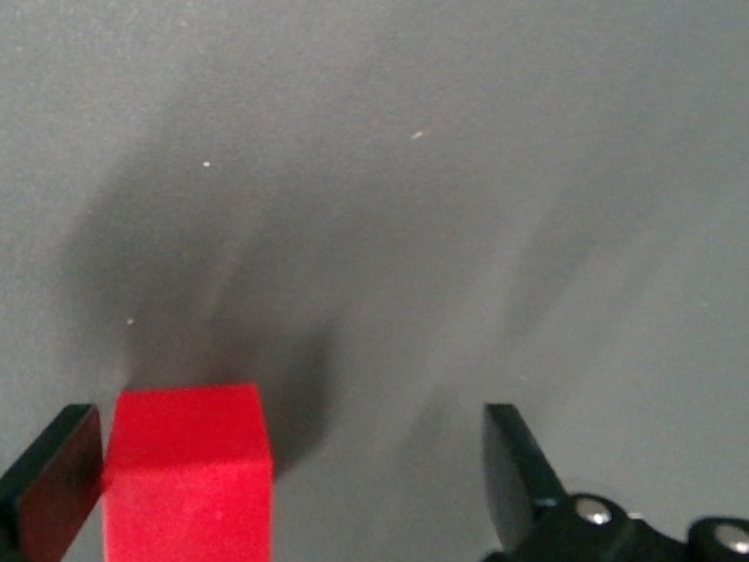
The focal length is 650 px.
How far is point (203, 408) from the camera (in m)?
0.151
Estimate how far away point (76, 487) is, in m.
0.137
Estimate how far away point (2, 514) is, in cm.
11.3
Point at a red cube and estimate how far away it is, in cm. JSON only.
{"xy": [188, 463], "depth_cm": 12.9}
